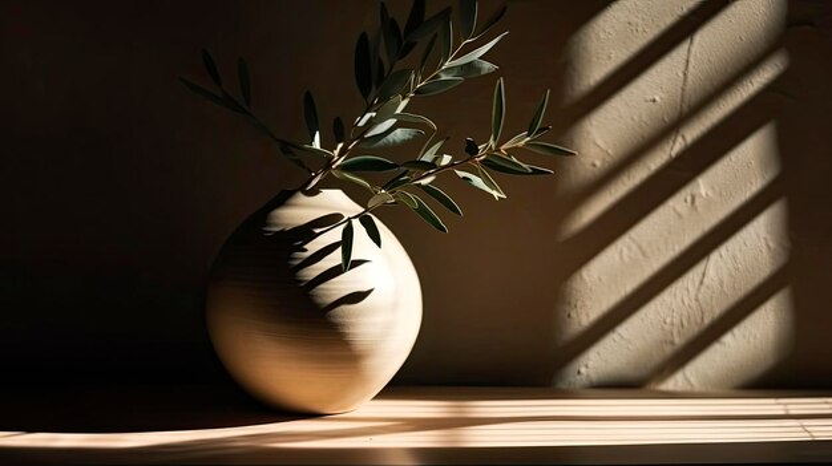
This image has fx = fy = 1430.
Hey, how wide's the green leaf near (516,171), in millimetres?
Probably around 11 millimetres.
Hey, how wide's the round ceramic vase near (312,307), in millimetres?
Probably around 180 millimetres.
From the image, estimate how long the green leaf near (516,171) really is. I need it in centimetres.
6 centimetres, roughly.
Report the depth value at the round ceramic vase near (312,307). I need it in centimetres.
Around 117 centimetres.
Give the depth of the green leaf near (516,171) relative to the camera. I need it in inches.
It's 49 inches away.
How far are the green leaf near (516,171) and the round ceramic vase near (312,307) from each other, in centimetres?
It's about 22 centimetres.
